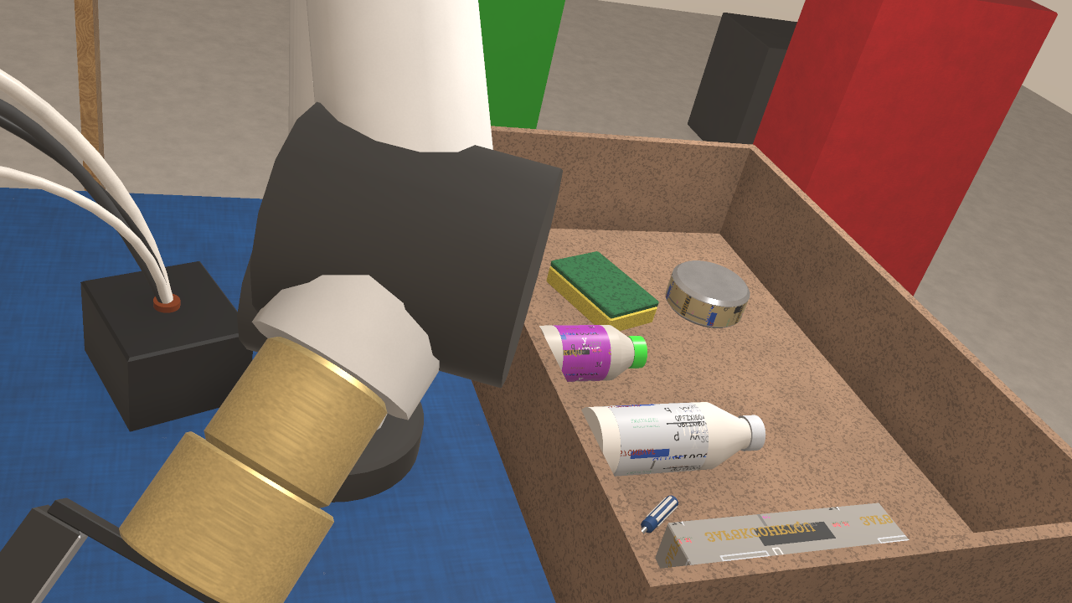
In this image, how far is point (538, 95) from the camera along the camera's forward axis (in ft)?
10.41

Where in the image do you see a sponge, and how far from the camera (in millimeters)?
(601, 291), 951 millimeters

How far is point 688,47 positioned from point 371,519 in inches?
190.66

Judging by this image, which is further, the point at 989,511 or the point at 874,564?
the point at 989,511

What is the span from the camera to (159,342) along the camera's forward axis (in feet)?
2.25

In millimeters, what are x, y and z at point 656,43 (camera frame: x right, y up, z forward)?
(647, 1386, 5098)

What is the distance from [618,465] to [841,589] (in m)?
0.20

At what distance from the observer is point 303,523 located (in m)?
0.38

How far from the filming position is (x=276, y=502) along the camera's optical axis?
0.37m

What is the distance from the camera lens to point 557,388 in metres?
0.66

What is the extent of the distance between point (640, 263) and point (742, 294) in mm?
132

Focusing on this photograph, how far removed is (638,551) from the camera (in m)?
0.55

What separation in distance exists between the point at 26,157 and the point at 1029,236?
12.280ft

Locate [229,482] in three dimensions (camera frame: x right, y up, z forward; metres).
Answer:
(-0.120, -0.071, 0.370)

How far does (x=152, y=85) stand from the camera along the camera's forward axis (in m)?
3.38

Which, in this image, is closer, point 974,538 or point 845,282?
point 974,538

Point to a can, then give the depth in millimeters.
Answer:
[707, 294], 975 millimeters

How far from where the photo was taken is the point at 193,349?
69.3cm

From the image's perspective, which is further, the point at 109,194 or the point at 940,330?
the point at 940,330
